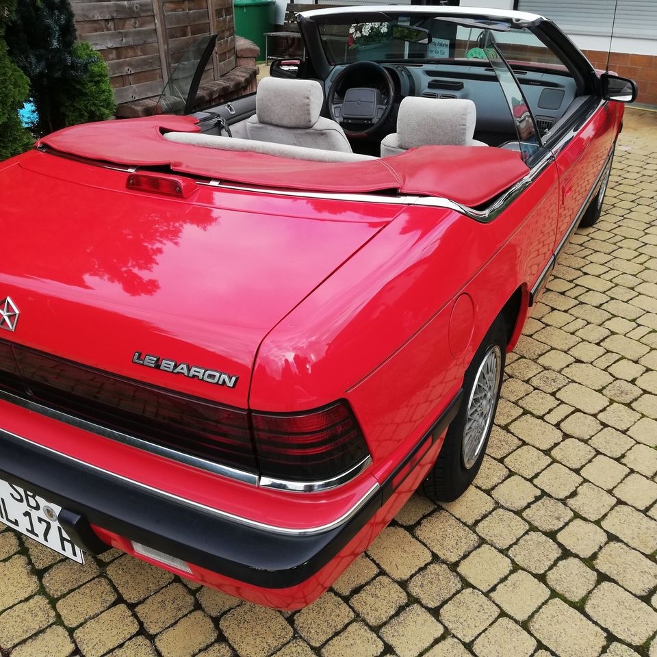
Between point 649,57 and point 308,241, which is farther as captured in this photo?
point 649,57

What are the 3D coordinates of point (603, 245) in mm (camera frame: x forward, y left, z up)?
(4926, -2117, 641)

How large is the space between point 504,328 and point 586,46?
317 inches

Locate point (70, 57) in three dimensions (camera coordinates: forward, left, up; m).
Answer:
(4.71, 1.90, 2.00)

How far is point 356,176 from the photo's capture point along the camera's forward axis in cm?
216

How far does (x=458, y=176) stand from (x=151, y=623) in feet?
6.18

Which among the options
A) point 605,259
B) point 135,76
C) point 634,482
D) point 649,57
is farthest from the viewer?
point 649,57

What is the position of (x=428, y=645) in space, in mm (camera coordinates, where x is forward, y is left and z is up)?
(2123, -331, -1051)

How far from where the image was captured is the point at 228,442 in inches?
63.9

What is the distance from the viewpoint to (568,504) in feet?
8.75

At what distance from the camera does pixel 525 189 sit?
2.57m

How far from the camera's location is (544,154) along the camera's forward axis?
2.88 metres

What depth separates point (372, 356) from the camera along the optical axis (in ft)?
5.42

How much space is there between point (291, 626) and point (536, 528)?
1049mm

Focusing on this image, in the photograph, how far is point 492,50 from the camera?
2.92 meters

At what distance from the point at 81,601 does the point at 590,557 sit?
189 centimetres

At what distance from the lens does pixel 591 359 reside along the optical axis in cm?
360

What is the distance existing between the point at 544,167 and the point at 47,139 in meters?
2.15

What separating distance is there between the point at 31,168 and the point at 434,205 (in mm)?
1563

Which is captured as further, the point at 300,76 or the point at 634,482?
the point at 300,76

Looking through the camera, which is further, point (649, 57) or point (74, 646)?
point (649, 57)

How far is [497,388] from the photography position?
2.82 metres

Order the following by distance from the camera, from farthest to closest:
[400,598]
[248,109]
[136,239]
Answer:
[248,109] > [400,598] > [136,239]
